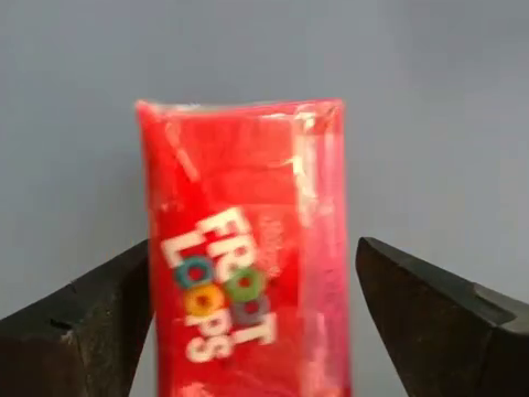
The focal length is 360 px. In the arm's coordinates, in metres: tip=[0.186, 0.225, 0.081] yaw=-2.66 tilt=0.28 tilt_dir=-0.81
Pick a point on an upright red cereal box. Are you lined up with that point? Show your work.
Upright red cereal box: at (241, 243)
Spot straight below the gripper: (267, 257)
Offset right in the picture ≈ -0.006 m
Offset up in the picture ≈ 0.012 m
Picture right, in the arm's axes = (cos(yaw), sin(yaw)) = (cos(-2.66), sin(-2.66)) = (-0.886, -0.463)
Picture up, in the arm's axes = (-sin(yaw), cos(yaw)) = (0.463, -0.886)
Move = offset right · picture right + offset up · picture up = -0.006 · (-0.886, -0.463) + 0.012 · (0.463, -0.886) = (0.011, -0.008) m
Target = tip + move = (0.186, 0.225) + (0.011, -0.008) = (0.197, 0.217) m
Length of the move = √(0.011² + (-0.008)²) = 0.014 m
Lined up (within 0.02 m)? 0.014 < 0.02, so yes
